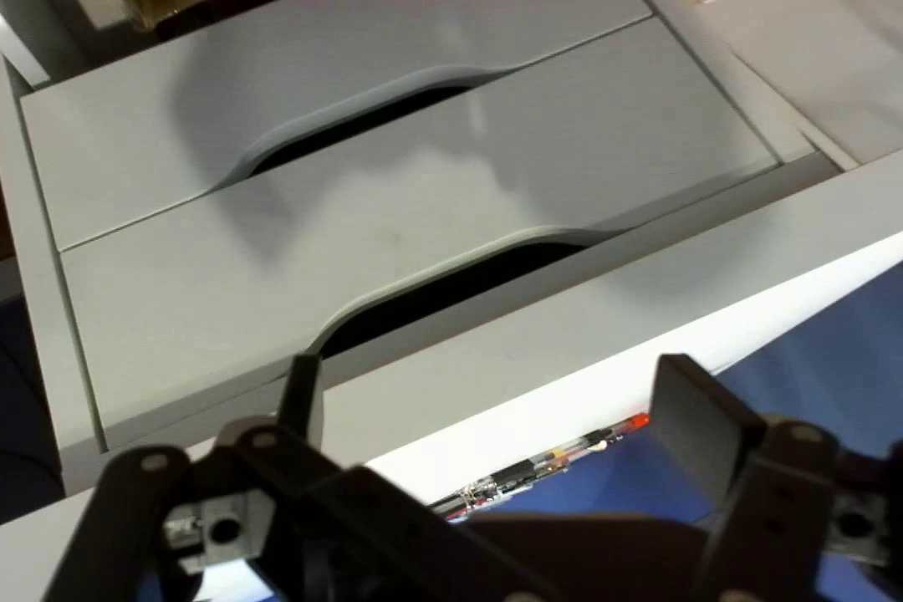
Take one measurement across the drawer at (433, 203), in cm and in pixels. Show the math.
Actual size ≈ 32.4 cm
Endpoints: (83, 352), (712, 85)
Apparent size = sqrt((712 - 83)^2 + (352 - 85)^2) = 683 px
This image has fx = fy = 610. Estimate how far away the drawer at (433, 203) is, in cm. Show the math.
Distance = focal length * actual size / apparent size = 610 * 32.4 / 683 = 28.9 cm
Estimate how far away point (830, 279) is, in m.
0.290
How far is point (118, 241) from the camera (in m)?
0.297
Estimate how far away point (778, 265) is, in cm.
25.1
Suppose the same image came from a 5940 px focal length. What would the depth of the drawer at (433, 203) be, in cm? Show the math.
Distance = focal length * actual size / apparent size = 5940 * 32.4 / 683 = 281.8 cm
